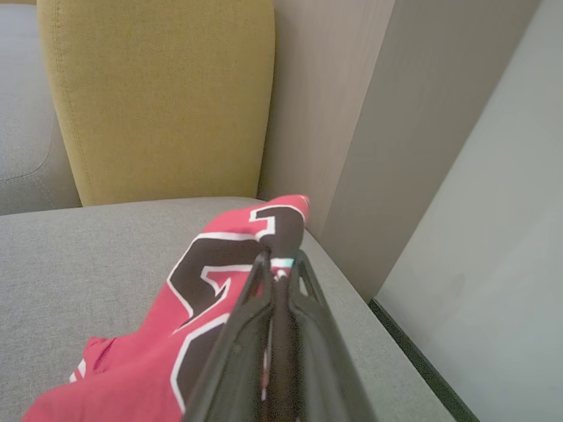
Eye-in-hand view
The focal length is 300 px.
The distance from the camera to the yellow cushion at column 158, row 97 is 39 centimetres.
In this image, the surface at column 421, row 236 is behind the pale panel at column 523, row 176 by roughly 12 centimetres.
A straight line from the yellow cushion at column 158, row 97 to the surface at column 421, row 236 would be 44 centimetres long.
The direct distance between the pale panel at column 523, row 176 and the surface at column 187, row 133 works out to 44 centimetres.
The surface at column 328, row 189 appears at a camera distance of 39 centimetres.
